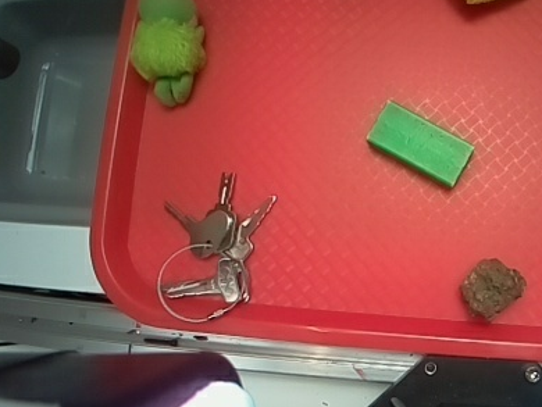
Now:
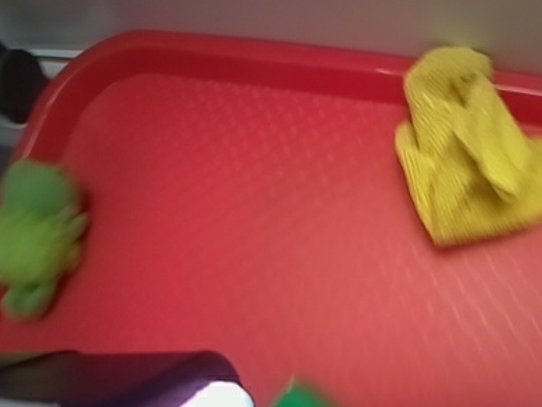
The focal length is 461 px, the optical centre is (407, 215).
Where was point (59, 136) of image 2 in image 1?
out of view
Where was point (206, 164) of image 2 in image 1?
out of view
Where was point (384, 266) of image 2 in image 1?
[431, 33]
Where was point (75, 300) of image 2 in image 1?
[207, 89]
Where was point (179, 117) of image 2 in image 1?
out of view
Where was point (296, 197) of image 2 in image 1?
out of view
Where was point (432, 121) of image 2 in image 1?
out of view
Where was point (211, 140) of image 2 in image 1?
out of view
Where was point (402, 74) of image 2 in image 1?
out of view
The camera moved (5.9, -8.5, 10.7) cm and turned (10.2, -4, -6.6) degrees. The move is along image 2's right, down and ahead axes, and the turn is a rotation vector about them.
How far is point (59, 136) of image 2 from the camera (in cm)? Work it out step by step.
In image 1: out of view, so can't triangulate
Estimated depth ≈ 24.3 cm
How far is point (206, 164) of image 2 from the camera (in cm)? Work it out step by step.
In image 1: out of view, so can't triangulate
Estimated depth ≈ 23.3 cm
